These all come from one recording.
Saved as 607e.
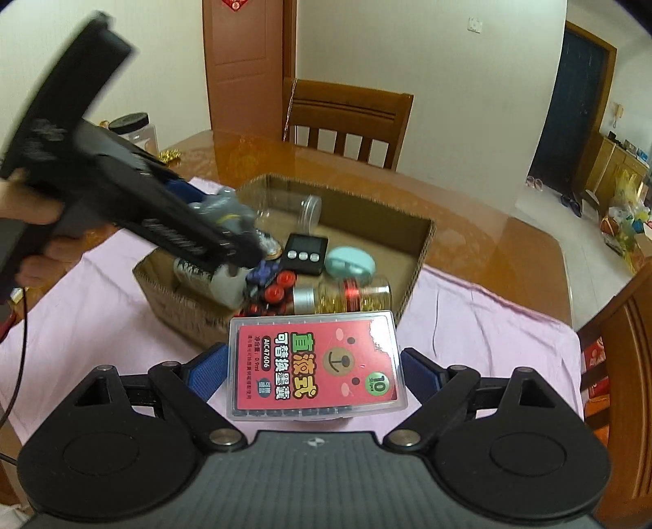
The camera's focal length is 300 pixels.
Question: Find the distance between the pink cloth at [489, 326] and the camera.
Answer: 32.7 centimeters.

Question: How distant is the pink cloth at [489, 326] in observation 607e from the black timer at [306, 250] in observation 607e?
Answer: 25.0 centimeters.

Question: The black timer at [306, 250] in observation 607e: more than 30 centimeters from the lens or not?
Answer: Yep.

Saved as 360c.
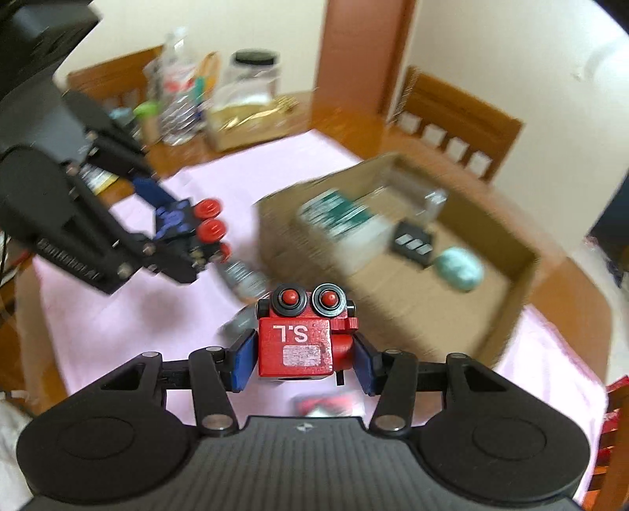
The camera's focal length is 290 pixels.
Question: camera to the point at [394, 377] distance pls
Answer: 7.9 centimeters.

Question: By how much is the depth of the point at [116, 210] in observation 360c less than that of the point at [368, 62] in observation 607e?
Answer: 129.0 centimeters.

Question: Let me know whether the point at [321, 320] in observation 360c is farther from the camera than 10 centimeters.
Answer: Yep.

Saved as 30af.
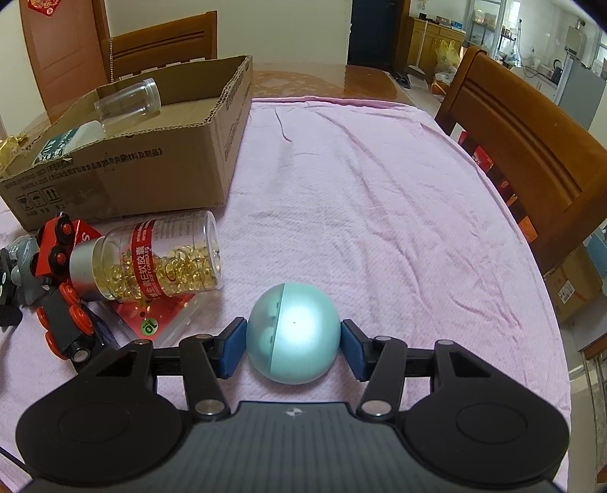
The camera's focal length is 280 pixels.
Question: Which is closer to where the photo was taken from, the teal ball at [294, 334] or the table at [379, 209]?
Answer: The teal ball.

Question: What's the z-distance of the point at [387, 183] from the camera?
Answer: 24.2 centimeters.

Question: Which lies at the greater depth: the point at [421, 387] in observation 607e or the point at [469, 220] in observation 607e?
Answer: The point at [469, 220] in observation 607e.

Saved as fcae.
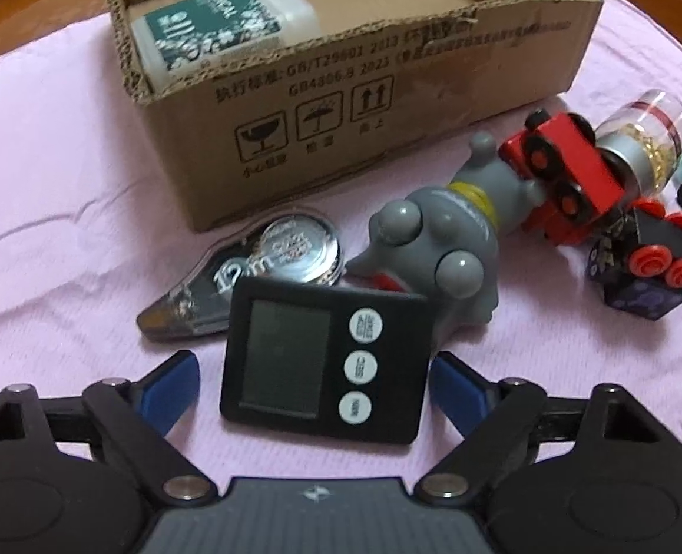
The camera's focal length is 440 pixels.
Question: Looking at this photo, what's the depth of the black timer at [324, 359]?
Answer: 14.4 centimeters.

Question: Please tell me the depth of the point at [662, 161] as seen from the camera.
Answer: 16.1 centimeters.

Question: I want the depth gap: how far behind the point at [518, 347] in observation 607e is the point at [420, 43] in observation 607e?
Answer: 108.6 centimeters.

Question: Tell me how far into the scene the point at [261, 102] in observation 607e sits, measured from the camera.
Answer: 186.3 centimeters.

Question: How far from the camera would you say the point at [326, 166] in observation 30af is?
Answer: 25.9 centimeters.

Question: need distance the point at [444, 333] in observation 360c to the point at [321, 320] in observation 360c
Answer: 20.2 centimeters.

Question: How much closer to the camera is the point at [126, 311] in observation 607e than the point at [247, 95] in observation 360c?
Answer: 13.1 centimeters.

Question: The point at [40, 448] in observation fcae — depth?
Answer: 6.0 centimeters.

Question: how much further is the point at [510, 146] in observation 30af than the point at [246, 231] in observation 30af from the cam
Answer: 9.0 centimeters.

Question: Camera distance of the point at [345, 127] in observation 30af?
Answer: 30.5 centimeters.

